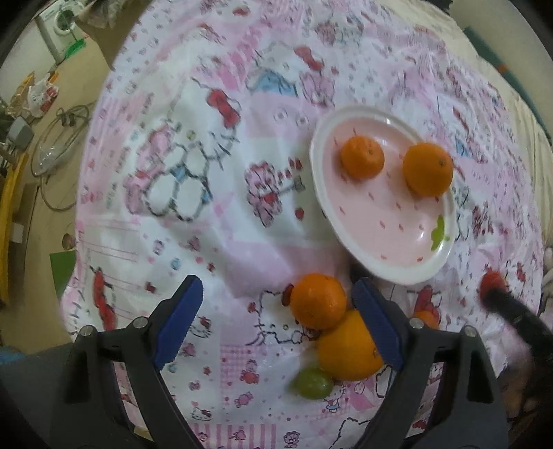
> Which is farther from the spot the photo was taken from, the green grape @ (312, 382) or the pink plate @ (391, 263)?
The pink plate is the more distant one.
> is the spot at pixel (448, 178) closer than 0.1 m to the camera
No.
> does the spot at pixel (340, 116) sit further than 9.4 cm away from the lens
Yes.
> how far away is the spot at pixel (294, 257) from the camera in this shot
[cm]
Roughly 16.9 cm.
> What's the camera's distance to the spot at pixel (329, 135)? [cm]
I'd say 19.3 cm.
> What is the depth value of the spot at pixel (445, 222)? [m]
Looks like 0.197 m.
